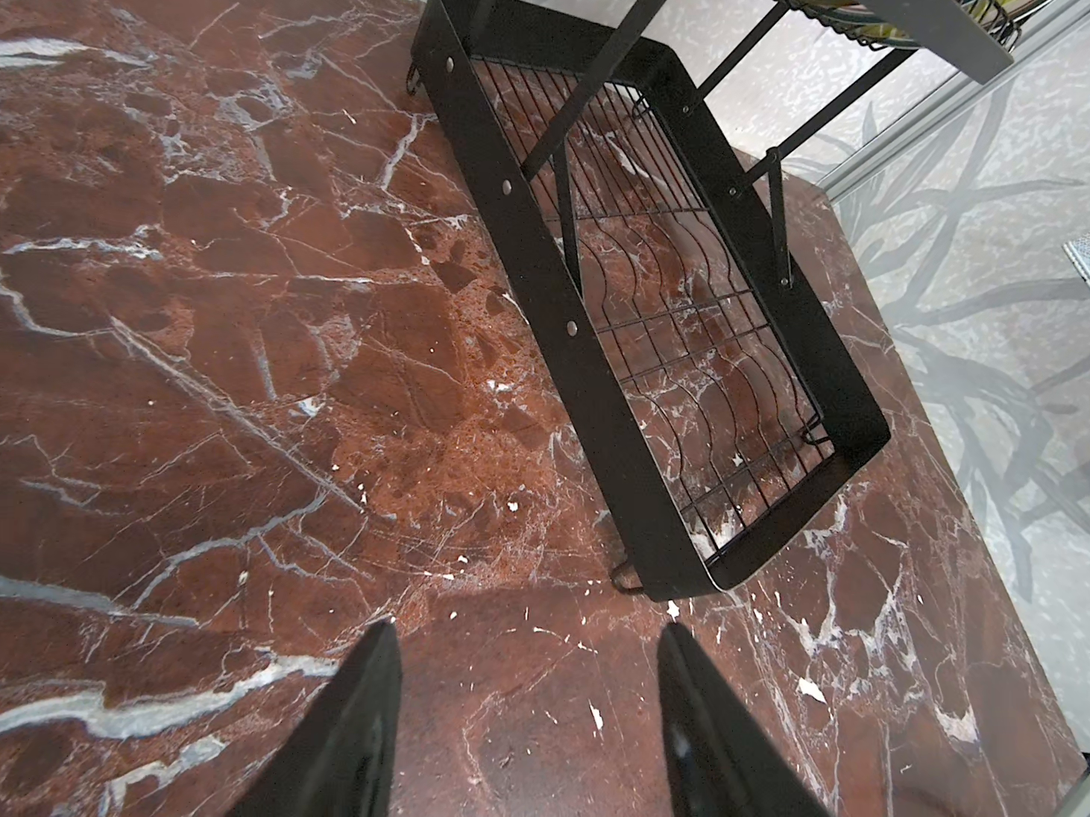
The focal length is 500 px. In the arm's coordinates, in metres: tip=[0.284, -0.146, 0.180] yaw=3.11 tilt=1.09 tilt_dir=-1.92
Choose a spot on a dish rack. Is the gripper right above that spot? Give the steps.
Dish rack: at (725, 414)
Going straight down, the gripper lands at: (336, 671)
Gap right in the picture ~ 0.287 m
Gap up in the picture ~ 0.184 m
Picture right, in the arm's axes = (cos(yaw), sin(yaw)) = (cos(3.11), sin(3.11)) = (-1.000, 0.032)
Picture up, in the arm's axes = (-sin(yaw), cos(yaw)) = (-0.032, -1.000)
Move = gap right * picture right + gap up * picture up = 0.287 * (-1.000, 0.032) + 0.184 * (-0.032, -1.000) = (-0.293, -0.175) m
New position = tip + move = (0.284, -0.146) + (-0.293, -0.175) = (-0.009, -0.321) m
Distance to move = sqrt((-0.293)**2 + (-0.175)**2) = 0.341 m
Lined up (within 0.02 m)? 0.341 >= 0.02, so no
